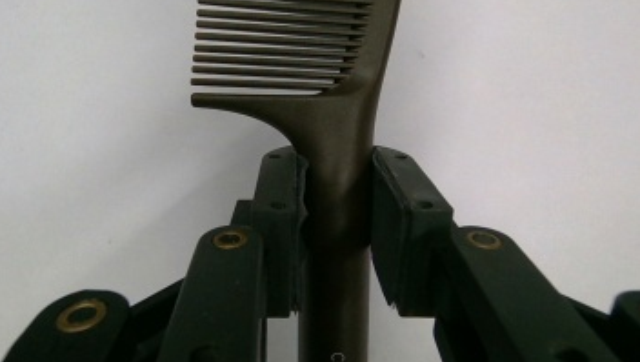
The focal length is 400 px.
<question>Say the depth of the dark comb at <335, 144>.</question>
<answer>9.9cm</answer>
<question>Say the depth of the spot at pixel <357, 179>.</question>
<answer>10.1cm</answer>
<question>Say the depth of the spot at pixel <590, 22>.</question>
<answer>17.0cm</answer>
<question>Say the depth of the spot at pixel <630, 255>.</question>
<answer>14.8cm</answer>
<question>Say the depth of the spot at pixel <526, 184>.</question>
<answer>15.2cm</answer>
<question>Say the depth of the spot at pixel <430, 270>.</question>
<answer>8.1cm</answer>
